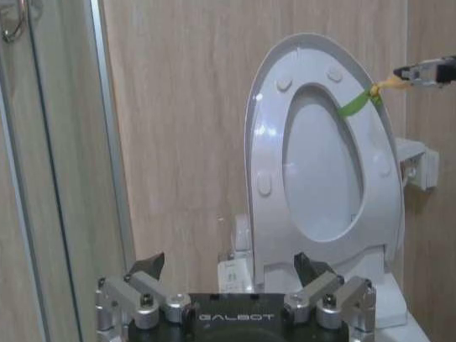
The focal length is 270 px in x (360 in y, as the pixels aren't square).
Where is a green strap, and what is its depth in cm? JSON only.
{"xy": [359, 102], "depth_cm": 67.2}
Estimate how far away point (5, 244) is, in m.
0.99
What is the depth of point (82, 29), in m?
0.86
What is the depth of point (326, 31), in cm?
95.7
